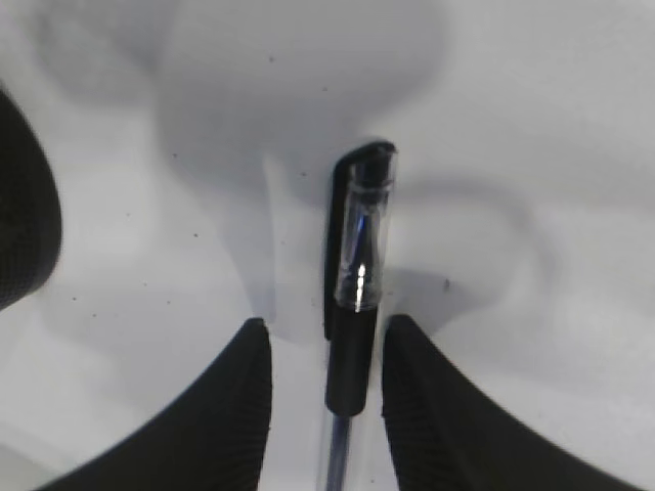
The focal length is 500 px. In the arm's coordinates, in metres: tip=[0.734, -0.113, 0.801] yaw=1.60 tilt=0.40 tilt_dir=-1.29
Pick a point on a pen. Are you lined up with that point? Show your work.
Pen: at (358, 266)
Where the gripper would land: (324, 330)
Gap right in the image ≈ 0.009 m
Gap up in the image ≈ 0.024 m
Image right, in the arm's axes = (cos(yaw), sin(yaw)) = (cos(1.60), sin(1.60)) = (-0.029, 1.000)
Image up, in the arm's axes = (-sin(yaw), cos(yaw)) = (-1.000, -0.029)
Move = gap right × image right + gap up × image up = 0.009 × (-0.029, 1.000) + 0.024 × (-1.000, -0.029) = (-0.024, 0.008) m
Target = tip + move = (0.734, -0.113) + (-0.024, 0.008) = (0.710, -0.105) m
Distance to move = √((-0.024)² + 0.008²) = 0.025 m
Lined up (within 0.02 m)? 0.025 ≥ 0.02, so no
